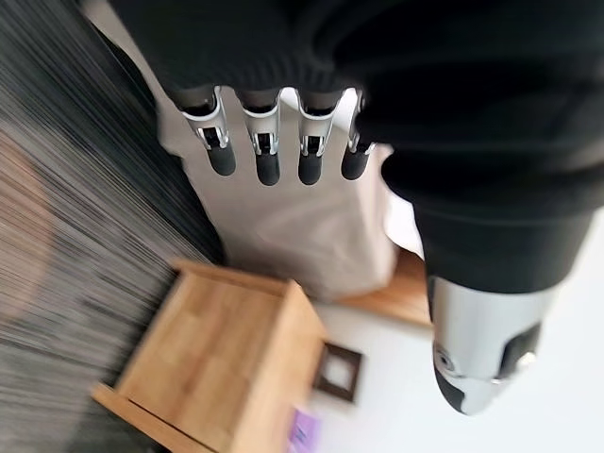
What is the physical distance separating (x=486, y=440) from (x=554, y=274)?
841mm

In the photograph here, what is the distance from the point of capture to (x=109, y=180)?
2.057 feet

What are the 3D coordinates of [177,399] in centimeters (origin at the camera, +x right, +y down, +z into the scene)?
(-25.9, 31.0, 58.6)

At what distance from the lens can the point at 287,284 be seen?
25.70 inches

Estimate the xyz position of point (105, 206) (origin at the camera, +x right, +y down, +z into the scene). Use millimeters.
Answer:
(-434, -80, 630)

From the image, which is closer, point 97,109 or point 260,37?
point 260,37

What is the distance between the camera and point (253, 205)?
26.71 inches

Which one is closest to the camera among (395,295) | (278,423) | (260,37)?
(260,37)

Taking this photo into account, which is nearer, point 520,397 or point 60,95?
point 60,95

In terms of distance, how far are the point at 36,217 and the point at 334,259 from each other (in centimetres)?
62.5

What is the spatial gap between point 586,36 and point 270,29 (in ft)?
0.177

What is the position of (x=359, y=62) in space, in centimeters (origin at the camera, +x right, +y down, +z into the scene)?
(1.0, -3.7, 6.0)

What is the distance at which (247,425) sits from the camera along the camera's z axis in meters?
0.559

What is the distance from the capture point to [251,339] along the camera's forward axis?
0.612 meters

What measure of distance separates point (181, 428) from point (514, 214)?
0.678 metres

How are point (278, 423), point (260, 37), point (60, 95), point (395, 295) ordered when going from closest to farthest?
point (260, 37) < point (60, 95) < point (278, 423) < point (395, 295)

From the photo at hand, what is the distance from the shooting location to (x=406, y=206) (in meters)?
0.687

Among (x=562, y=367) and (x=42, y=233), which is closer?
(x=42, y=233)

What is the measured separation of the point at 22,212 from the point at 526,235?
2.302ft

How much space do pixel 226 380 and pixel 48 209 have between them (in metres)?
0.462

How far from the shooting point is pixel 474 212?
6.9cm

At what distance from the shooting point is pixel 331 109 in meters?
0.118

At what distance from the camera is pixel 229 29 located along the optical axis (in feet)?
0.202
